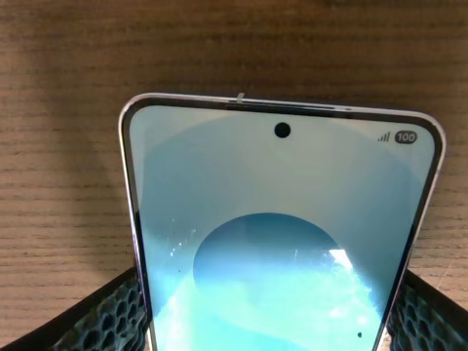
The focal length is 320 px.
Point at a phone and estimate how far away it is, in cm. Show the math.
Location: (280, 186)
Edges: (132, 222), (420, 222)
Span in the image = 420 - 132 = 288 px
Actual span ≈ 6.9 cm
Distance from the camera = focal length × actual span / span in the image = 320 × 6.9 / 288 = 7.7 cm
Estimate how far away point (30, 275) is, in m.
0.092
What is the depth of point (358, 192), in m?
0.071
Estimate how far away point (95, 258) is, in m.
0.089
